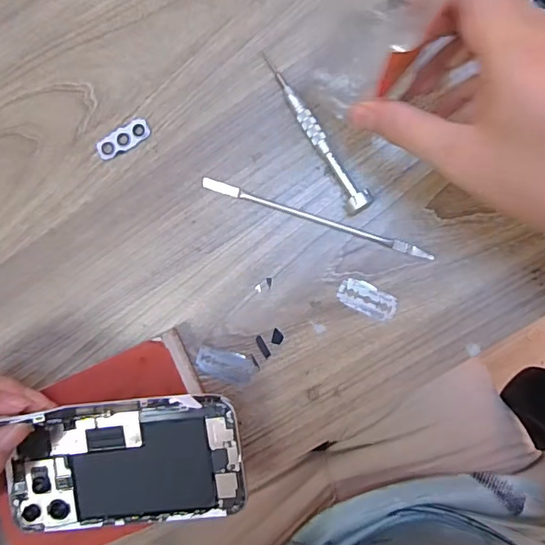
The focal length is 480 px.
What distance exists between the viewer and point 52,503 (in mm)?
323

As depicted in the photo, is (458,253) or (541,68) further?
(458,253)

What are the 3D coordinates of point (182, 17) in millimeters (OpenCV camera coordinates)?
(-66, -185, 350)

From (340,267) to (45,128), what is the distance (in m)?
0.244

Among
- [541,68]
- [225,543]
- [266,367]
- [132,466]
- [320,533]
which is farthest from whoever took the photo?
[225,543]

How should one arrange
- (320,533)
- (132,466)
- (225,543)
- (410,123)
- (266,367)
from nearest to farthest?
1. (410,123)
2. (132,466)
3. (266,367)
4. (320,533)
5. (225,543)

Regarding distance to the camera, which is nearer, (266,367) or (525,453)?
(266,367)

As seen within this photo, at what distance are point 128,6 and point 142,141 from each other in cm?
9.9

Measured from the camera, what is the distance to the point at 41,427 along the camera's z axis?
0.323m

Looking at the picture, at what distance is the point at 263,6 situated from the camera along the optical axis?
34.3 cm

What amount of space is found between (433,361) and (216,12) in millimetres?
293

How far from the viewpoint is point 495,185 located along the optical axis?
0.810 ft

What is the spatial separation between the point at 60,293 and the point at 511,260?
1.079ft

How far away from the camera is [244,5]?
1.133 feet

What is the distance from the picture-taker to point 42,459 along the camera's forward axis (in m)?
0.325

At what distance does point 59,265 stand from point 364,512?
0.349 m

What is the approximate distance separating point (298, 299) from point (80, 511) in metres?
0.208

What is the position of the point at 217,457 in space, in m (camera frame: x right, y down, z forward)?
(-0.036, 0.120, 0.314)

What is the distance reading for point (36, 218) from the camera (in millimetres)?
365

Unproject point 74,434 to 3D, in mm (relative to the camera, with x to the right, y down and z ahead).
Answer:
(-132, 109, 321)

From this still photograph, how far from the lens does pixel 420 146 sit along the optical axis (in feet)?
0.870

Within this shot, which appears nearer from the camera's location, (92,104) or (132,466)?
(132,466)

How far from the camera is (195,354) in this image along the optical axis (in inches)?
14.11
